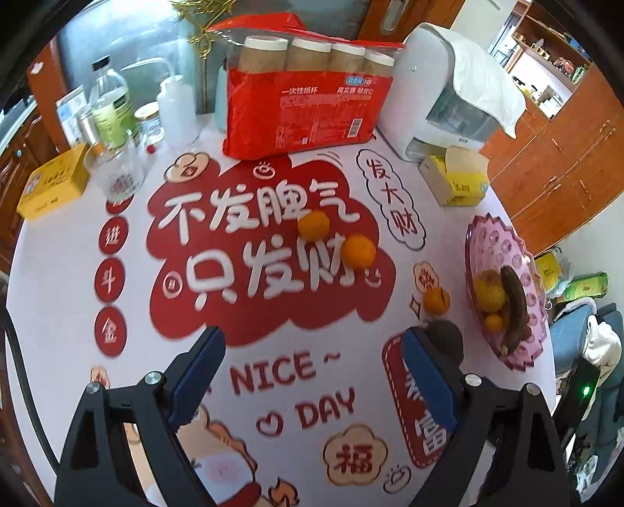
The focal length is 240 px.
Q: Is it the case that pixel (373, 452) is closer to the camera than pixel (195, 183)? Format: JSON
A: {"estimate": true}
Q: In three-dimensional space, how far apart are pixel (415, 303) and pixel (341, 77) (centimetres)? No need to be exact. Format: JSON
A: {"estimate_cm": 34}
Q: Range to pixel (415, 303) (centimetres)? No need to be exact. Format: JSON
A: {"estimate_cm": 31}
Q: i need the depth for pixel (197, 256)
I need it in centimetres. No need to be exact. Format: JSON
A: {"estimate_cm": 27}
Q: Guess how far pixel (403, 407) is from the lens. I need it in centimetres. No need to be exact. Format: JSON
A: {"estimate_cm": 25}
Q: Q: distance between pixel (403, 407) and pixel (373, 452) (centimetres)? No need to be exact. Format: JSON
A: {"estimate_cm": 7}
